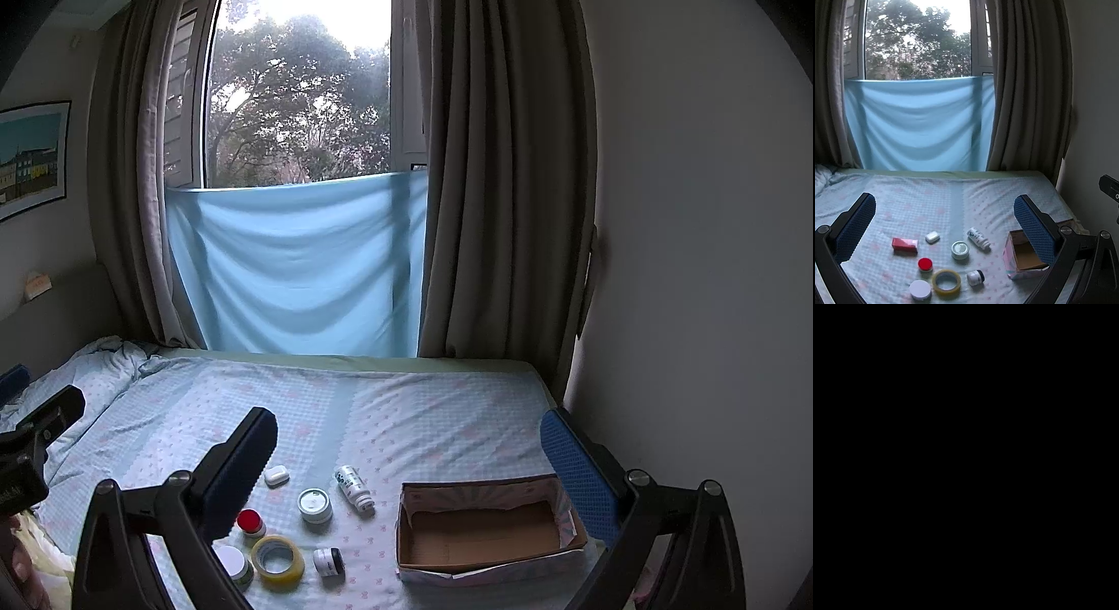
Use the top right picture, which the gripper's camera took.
Between the spot at (973,88) and the bed at (919,198), the nearer to the camera turns out to be the bed at (919,198).
The spot at (1037,193) appears at a camera distance of 89 centimeters.
The estimated distance from the red box at (905,245) to the bed at (919,198) is 33 centimeters.
Seen from the camera, the red box at (905,245) lies at a depth of 53 centimeters.
As far as I can tell, the spot at (964,107) is 116 centimeters from the camera.
